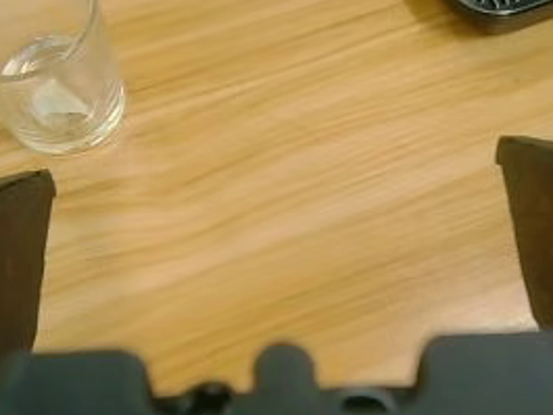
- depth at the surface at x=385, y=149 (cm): 33.6
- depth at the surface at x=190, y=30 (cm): 35.3
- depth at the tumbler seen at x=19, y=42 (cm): 34.2
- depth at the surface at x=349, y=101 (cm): 34.4
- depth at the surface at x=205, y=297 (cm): 30.5
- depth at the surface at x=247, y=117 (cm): 33.8
